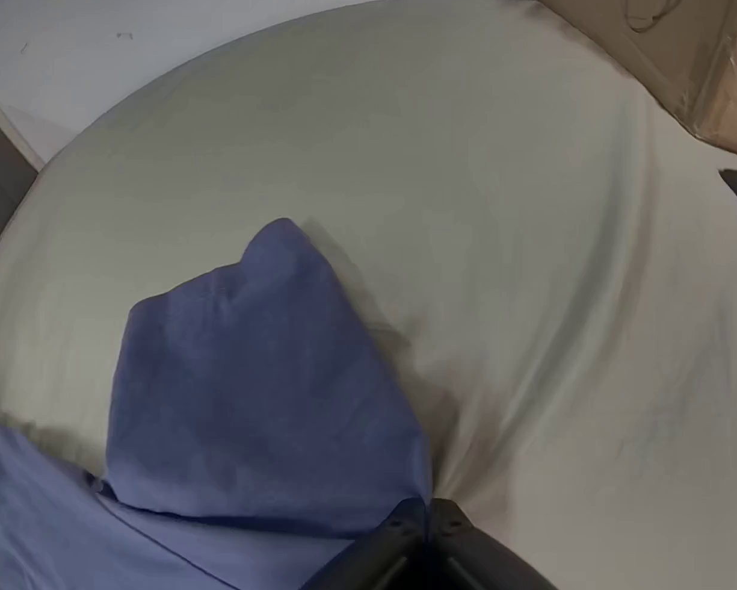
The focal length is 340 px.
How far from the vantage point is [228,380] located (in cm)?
12.6

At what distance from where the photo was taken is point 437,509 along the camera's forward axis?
3.31 inches

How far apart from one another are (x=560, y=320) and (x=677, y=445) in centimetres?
7.0

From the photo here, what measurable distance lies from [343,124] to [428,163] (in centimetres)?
8.4

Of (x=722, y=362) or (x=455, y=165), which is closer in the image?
(x=722, y=362)

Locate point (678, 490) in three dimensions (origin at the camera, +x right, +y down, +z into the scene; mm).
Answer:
(113, 67, 74)

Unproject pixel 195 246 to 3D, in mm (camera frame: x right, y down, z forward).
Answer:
(-106, -33, 197)

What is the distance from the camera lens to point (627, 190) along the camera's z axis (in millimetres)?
150

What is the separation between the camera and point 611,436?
9.2cm

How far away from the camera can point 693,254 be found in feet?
0.402

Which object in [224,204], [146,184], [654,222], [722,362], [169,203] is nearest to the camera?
[722,362]

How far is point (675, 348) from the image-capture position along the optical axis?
102 millimetres

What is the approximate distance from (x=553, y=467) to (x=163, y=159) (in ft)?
1.273

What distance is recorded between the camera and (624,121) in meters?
0.190

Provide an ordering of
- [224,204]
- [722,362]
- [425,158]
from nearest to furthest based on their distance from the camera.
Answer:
[722,362]
[425,158]
[224,204]

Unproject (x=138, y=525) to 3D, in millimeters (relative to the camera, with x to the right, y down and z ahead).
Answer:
(-104, 90, 103)

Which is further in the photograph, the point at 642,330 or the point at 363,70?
the point at 363,70

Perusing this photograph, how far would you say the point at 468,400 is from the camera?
113 millimetres

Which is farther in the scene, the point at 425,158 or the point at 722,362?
the point at 425,158

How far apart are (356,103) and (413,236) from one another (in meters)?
0.158

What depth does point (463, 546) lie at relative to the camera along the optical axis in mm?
63

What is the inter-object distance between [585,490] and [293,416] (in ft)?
0.351
